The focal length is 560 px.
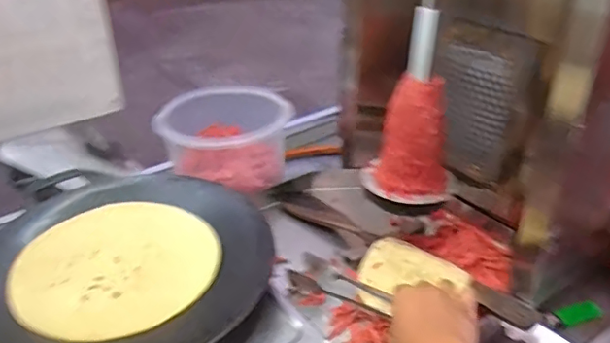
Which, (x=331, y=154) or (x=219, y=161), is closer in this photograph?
(x=219, y=161)

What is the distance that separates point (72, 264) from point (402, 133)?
43.9 cm

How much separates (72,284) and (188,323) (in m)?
0.151

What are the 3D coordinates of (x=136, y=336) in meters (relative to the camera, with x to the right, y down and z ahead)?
(-0.167, 0.164, 0.550)

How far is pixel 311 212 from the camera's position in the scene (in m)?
0.913

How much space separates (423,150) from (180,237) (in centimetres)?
33.0

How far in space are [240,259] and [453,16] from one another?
1.412 feet

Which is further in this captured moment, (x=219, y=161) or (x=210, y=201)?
(x=219, y=161)

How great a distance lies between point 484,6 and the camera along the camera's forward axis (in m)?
0.735

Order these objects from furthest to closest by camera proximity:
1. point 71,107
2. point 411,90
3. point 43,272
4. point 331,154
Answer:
point 331,154
point 71,107
point 411,90
point 43,272

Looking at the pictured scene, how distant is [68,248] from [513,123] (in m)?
0.591

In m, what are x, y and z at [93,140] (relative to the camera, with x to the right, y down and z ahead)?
(-0.652, -0.096, 1.718)

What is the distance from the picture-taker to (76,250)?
2.151 feet

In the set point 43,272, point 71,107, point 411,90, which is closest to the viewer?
point 43,272

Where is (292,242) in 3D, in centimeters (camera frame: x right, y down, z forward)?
(-1.9, 11.0, 85.9)

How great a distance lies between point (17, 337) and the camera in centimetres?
71.0

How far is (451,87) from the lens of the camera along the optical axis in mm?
792

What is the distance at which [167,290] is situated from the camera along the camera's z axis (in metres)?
0.600

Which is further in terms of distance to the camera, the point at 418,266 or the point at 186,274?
the point at 418,266

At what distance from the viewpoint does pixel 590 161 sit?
2.449 feet

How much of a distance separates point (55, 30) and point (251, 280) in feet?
1.615

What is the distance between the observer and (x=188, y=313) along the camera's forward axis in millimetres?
573

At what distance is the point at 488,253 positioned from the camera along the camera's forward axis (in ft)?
2.632
